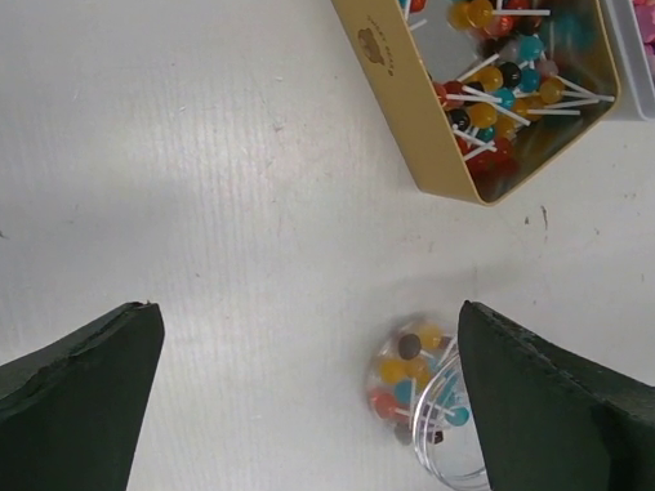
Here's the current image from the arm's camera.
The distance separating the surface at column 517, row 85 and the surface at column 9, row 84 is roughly 0.265 m.
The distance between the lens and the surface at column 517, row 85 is 0.329 m.
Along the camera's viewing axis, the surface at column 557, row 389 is 0.089 m out.
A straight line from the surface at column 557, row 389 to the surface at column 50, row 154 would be 0.221 m long.
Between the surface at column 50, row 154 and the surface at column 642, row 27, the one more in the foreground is the surface at column 50, row 154.
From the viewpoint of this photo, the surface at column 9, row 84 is 0.223 m away.
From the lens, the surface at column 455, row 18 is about 0.313 m away.
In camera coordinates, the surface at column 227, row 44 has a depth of 0.259 m.
